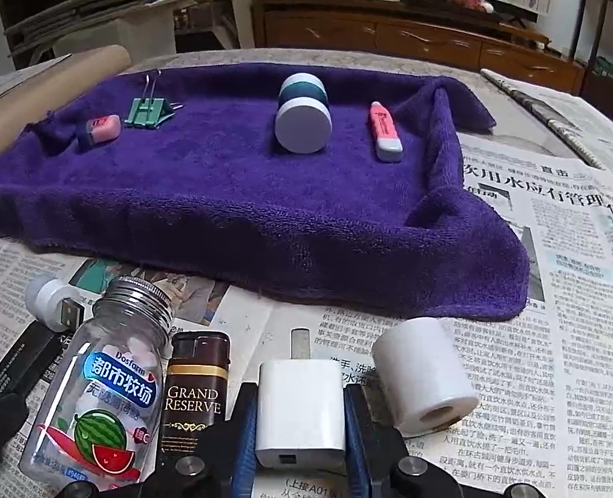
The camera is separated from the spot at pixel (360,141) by 0.254 m.
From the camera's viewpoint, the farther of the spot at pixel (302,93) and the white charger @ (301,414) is the spot at pixel (302,93).
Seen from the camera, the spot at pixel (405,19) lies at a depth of 1.655 m.
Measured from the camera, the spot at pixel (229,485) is 0.066 m away.
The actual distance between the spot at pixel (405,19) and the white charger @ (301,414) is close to 2.077 m.
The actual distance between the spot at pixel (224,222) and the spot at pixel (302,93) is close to 0.134 m.
